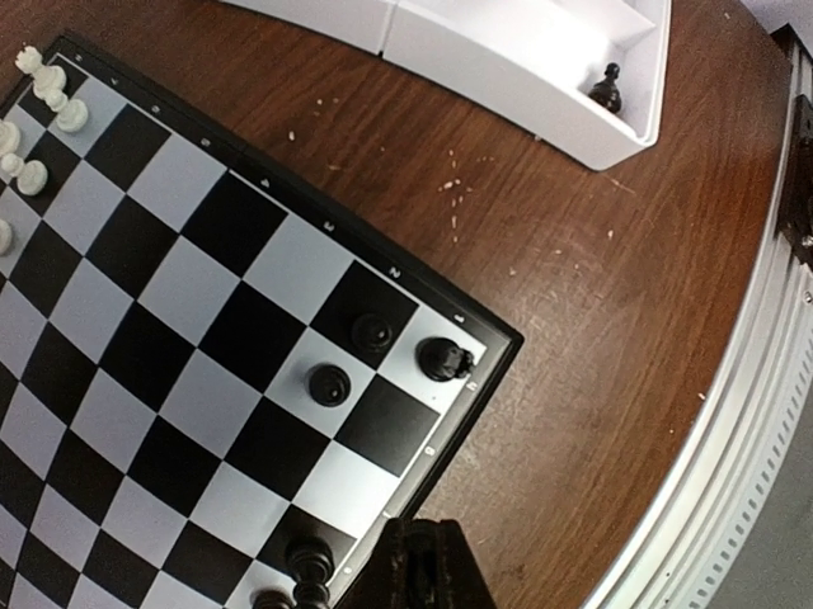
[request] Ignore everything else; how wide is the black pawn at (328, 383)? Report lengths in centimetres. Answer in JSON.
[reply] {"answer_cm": 1.5}
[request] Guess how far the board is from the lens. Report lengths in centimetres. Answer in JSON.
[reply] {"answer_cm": 14.8}
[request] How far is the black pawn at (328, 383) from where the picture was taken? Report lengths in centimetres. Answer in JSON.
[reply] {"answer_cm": 15.6}
